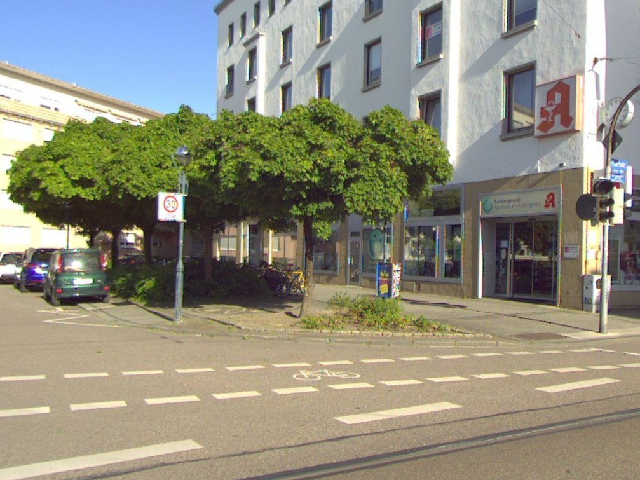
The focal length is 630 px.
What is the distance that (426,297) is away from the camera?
1970cm

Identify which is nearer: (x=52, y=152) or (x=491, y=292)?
(x=491, y=292)

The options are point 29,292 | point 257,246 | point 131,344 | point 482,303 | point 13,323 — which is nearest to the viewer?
point 131,344

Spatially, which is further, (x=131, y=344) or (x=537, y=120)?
(x=537, y=120)

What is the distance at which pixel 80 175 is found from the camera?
23568 millimetres

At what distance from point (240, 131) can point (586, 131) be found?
10705mm

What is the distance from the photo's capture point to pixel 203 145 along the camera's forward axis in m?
14.5

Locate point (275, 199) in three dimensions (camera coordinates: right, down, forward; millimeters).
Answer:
(-1008, -869, 14368)

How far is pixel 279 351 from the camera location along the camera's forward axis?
9866mm

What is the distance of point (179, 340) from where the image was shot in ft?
36.1

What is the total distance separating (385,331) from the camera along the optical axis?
12.0 meters

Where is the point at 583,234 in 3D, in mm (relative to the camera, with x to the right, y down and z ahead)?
(7530, -156, 17628)

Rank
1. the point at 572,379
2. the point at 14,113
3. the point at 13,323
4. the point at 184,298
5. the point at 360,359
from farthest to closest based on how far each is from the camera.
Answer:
the point at 14,113
the point at 184,298
the point at 13,323
the point at 360,359
the point at 572,379

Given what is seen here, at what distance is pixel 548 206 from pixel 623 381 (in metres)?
11.8

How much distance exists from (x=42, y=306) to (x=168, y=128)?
595 cm

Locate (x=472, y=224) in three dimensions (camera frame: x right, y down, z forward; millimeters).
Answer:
(5256, -506, 21307)

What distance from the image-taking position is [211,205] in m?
18.2

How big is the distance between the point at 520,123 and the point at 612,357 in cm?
1173

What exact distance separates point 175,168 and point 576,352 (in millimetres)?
11505

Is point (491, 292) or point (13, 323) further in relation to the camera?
point (491, 292)

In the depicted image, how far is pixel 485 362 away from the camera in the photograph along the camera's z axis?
9.04 meters

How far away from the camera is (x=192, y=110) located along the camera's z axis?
18.6 m

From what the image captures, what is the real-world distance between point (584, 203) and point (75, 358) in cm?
1111
